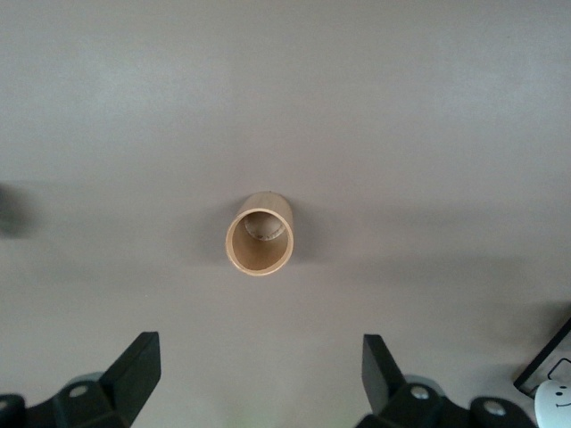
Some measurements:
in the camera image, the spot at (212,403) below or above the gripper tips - Below
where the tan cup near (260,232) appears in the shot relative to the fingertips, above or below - Above
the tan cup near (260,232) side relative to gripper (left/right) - Left
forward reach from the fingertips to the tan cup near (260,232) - 358 millimeters
